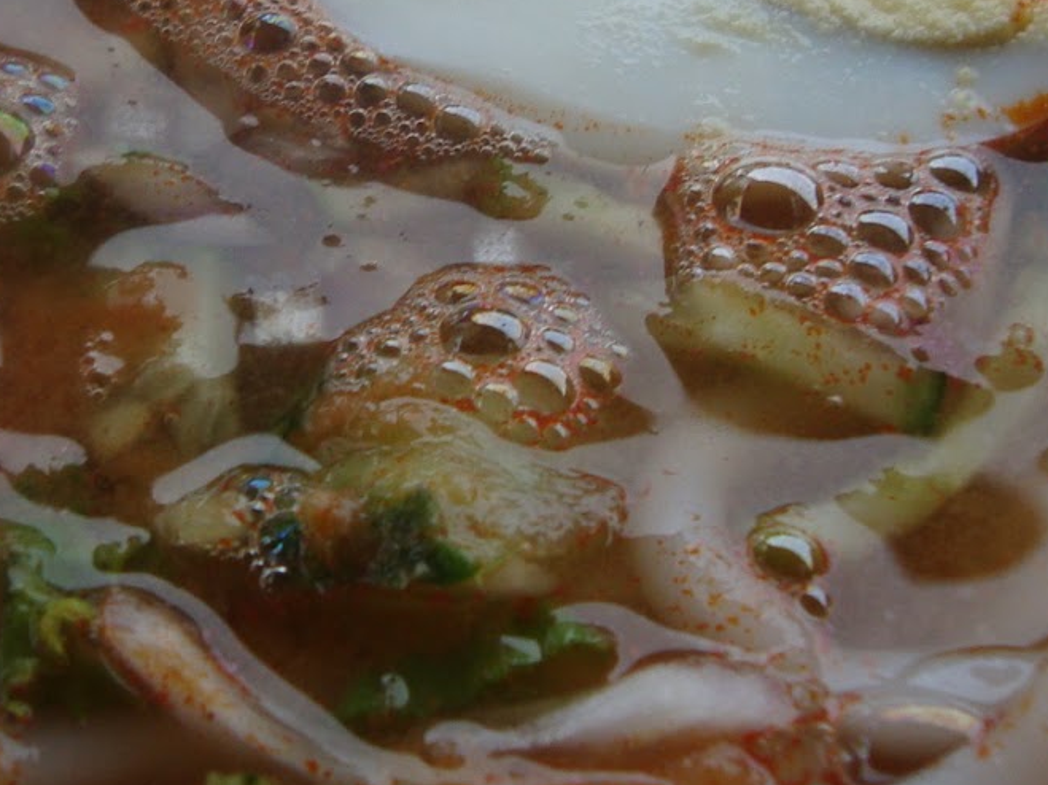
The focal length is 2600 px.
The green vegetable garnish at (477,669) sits 5in from the camera.
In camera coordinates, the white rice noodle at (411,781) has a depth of 5in.
